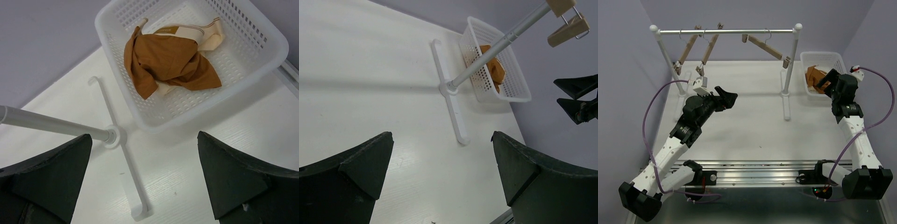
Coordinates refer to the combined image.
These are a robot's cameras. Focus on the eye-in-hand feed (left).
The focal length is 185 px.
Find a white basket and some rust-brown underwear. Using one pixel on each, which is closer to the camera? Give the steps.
White basket: pixel (261, 60), depth ≈ 30.7 cm
Rust-brown underwear: pixel (168, 60), depth ≈ 35.4 cm
Comparison: 30.7 < 35.4
Answer: white basket
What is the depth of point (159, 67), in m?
0.357
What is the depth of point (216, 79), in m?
0.377
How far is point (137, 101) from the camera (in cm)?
36.3
